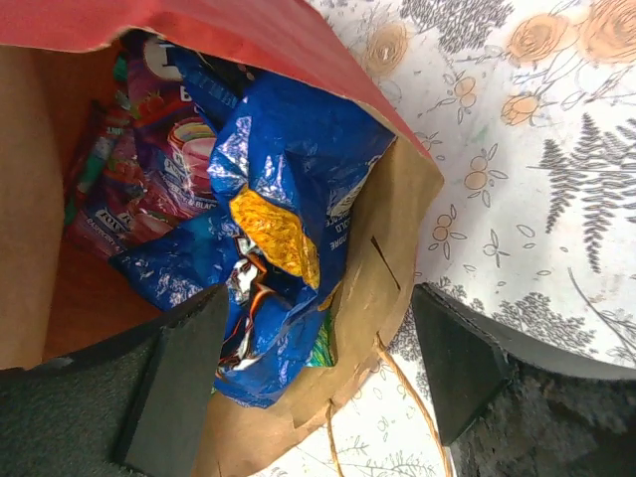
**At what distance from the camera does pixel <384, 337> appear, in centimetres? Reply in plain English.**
The camera is separated from pixel <384, 337> by 22.1 centimetres.

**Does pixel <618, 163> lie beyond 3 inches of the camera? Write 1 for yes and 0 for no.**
1

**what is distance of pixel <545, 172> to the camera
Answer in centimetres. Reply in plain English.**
Measured from the camera, pixel <545, 172> is 19.8 centimetres away.

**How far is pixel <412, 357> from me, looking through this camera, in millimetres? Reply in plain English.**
The range from the camera to pixel <412, 357> is 235 millimetres.

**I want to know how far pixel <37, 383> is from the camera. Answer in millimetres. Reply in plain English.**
From the viewpoint of this photo, pixel <37, 383> is 52 millimetres away.

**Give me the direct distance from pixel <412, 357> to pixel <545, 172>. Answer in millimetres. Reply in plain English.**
Pixel <412, 357> and pixel <545, 172> are 128 millimetres apart.

